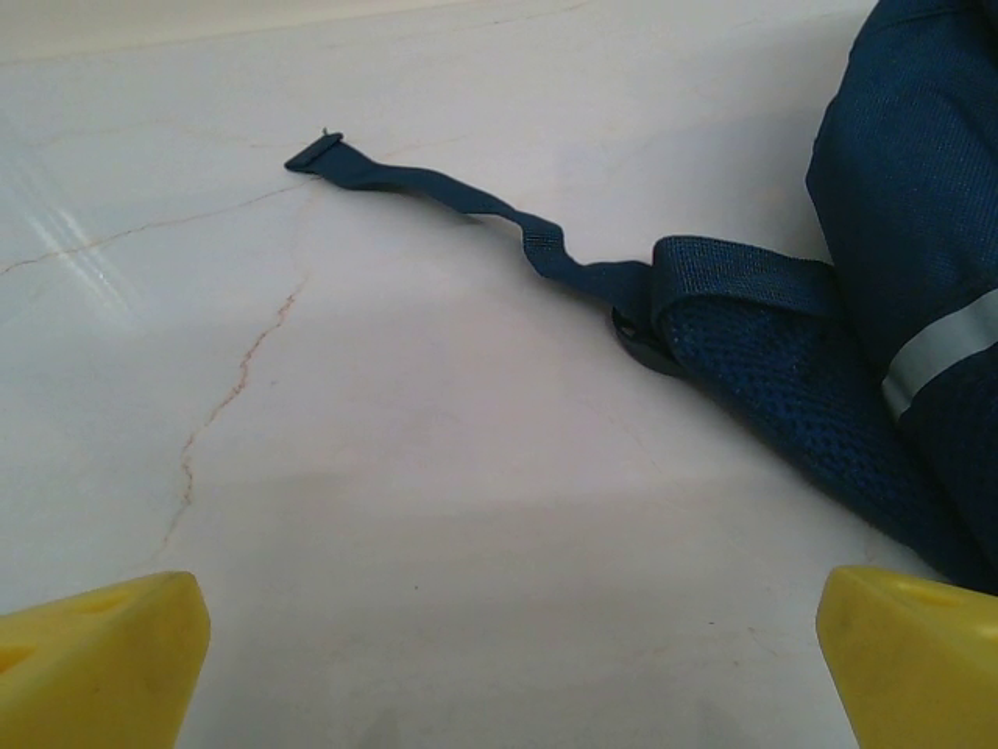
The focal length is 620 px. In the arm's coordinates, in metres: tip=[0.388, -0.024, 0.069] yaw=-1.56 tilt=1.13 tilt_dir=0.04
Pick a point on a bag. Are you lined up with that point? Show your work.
Bag: at (858, 362)
Where the gripper would land if lowered vertically: (526, 683)
Error right in the picture ≈ 0.089 m
Error up in the picture ≈ 0.070 m
Picture right, in the arm's axes = (cos(yaw), sin(yaw)) = (cos(-1.56), sin(-1.56)) = (0.011, -1.000)
Picture up, in the arm's axes = (-sin(yaw), cos(yaw)) = (1.000, 0.011)
Move = error right × picture right + error up × picture up = 0.089 × (0.011, -1.000) + 0.070 × (1.000, 0.011) = (0.071, -0.088) m
Goal = tip + move = (0.388, -0.024) + (0.071, -0.088) = (0.459, -0.112) m
Distance to move = √(0.071² + (-0.088)²) = 0.113 m
Lined up (within 0.02 m)? 0.113 ≥ 0.02, so no
